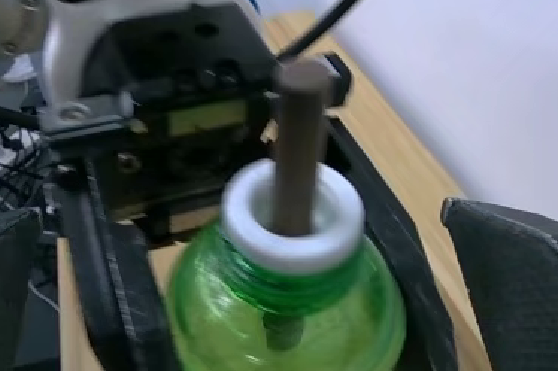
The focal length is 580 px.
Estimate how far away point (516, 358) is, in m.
0.08
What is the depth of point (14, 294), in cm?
8.9
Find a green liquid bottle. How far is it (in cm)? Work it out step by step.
Location: (287, 322)
Edges: (175, 343), (392, 279)
Span in pixels = sqrt((392 - 175)^2 + (343 - 279)^2) = 226 px
Physical span ≈ 4.3 cm
Distance from the camera = focal length * physical span / span in pixels = 580 * 4.3 / 226 = 11.0 cm
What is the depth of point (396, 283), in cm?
11.3
